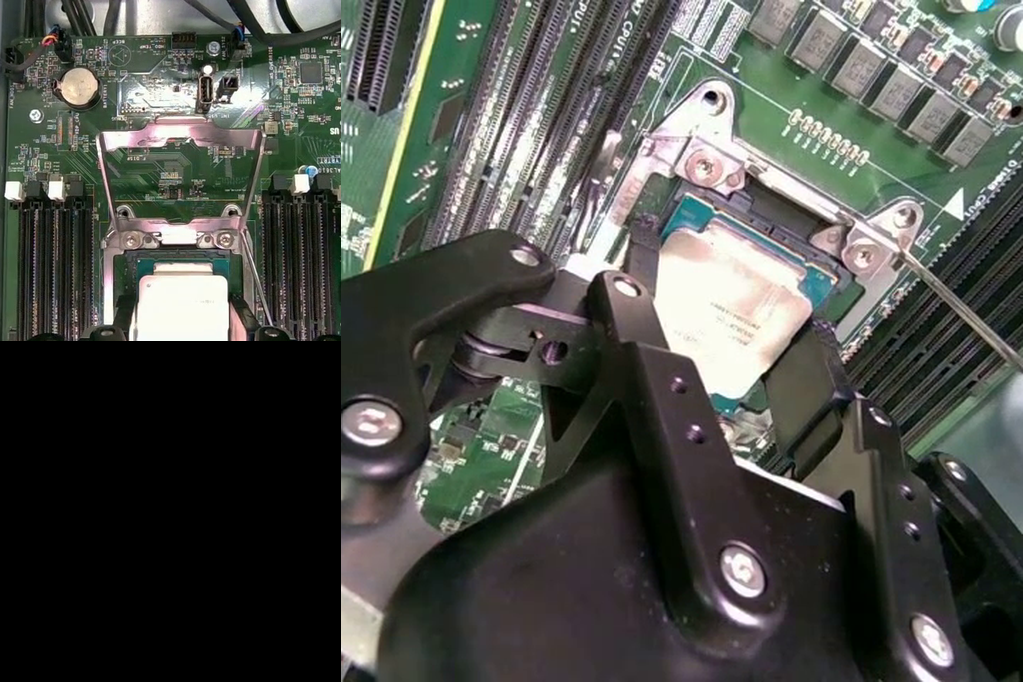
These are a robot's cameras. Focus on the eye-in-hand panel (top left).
<question>distance camera point column 116, row 184</question>
<answer>16 centimeters.</answer>
<question>What is the true 3D distance from the socket at pixel column 119, row 272 to point column 42, row 134?</question>
<answer>8 centimeters.</answer>
<question>10 centimeters — is the socket at pixel column 119, row 272 closer than that to the camera? Reply YES or NO.</question>
<answer>NO.</answer>
<question>I need to know if point column 26, row 100 is closer than 10 centimeters to the camera. Reply YES or NO.</question>
<answer>NO.</answer>
